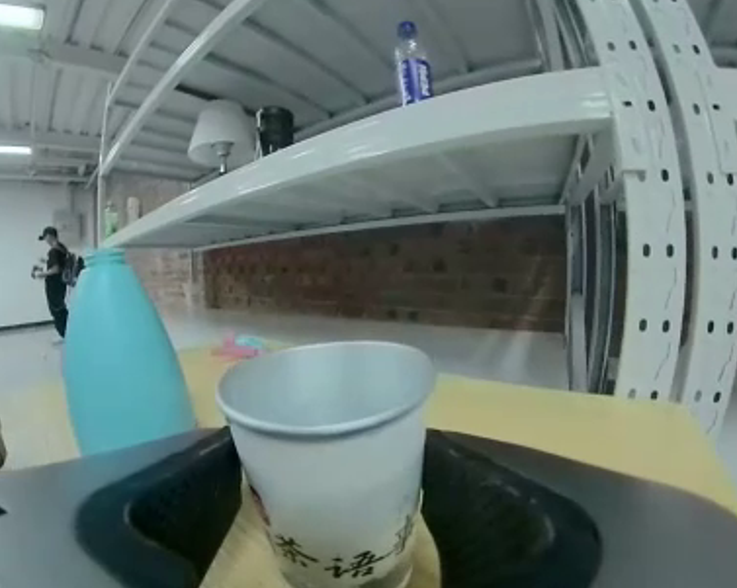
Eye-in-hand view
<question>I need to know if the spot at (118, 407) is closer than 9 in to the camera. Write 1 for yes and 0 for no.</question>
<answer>1</answer>
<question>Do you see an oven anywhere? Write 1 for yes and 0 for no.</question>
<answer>0</answer>
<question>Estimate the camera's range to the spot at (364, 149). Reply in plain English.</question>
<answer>The range from the camera to the spot at (364, 149) is 11.9 in.</answer>
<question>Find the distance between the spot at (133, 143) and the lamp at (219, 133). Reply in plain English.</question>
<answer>The Euclidean distance from the spot at (133, 143) to the lamp at (219, 133) measures 22.0 in.</answer>
